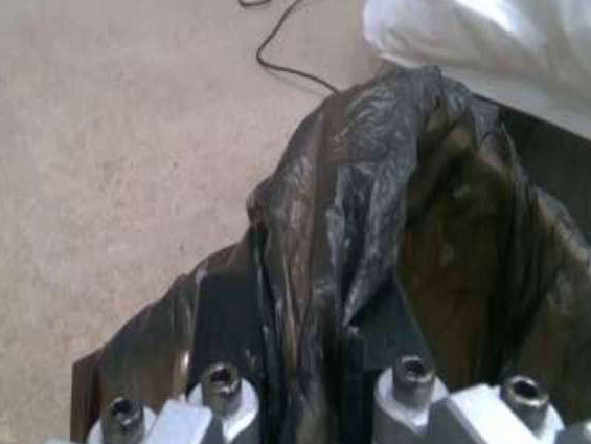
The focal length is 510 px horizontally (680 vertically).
Q1. Tell me whether pixel x=286, y=0 is closer to the camera than pixel x=58, y=43.
A1. No

Q2. Is pixel x=124, y=44 more remote from the camera than pixel x=30, y=315?
A2. Yes

Q3. Distance, pixel x=124, y=44 to pixel x=286, y=0? I need it in m.
A3. 0.530

Q4. What's the z-distance of pixel x=16, y=212 from the camera? I need it in m.
A4. 0.697

Q5. depth from camera for pixel x=29, y=381
I need it in m.
A5. 0.516

Q6. What's the distance between pixel x=421, y=23 and pixel x=58, y=43? I need it in m.
A6. 0.833

Q7. For this image, determine the depth of pixel x=421, y=23. I need it in m.
A7. 0.657

Q8. Estimate the real-world distance between pixel x=16, y=212 and pixel x=30, y=315. I need it in m.
A8. 0.176

